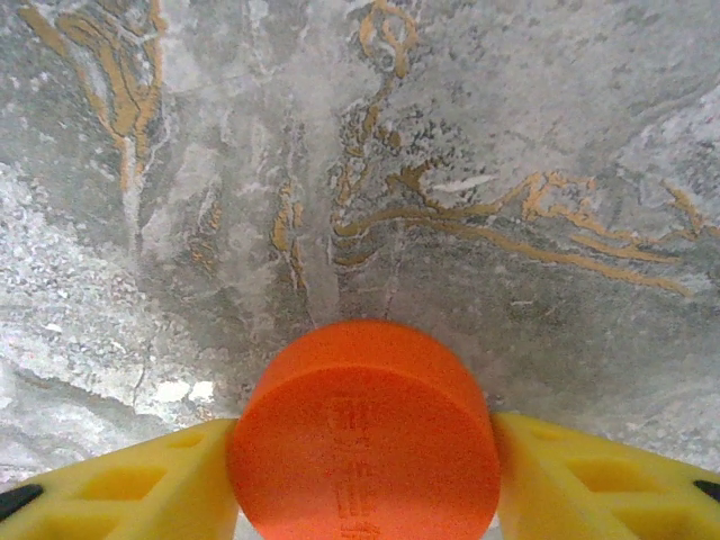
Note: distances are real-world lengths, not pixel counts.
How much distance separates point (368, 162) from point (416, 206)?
12 millimetres

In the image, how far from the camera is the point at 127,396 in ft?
0.336

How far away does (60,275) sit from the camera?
0.094 meters

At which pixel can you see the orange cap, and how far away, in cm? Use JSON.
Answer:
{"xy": [366, 433], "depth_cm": 7.6}

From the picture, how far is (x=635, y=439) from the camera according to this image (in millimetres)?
92

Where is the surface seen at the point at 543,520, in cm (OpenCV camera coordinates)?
(2.8, 3.9, 6.8)

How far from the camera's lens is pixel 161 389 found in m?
0.101

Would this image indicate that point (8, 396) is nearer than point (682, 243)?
No

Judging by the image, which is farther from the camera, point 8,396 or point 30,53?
point 8,396

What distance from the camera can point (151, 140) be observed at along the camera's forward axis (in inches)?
3.26

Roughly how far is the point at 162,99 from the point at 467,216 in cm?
6.0

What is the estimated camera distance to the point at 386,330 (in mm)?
85

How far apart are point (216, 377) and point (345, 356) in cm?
3.8

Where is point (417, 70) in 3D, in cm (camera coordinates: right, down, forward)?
(1.0, -3.4, 7.5)

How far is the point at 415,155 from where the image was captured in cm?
7.9

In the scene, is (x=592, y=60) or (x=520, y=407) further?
(x=520, y=407)

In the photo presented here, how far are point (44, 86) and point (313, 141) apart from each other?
0.171 ft

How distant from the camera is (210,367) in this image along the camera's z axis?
0.320 feet
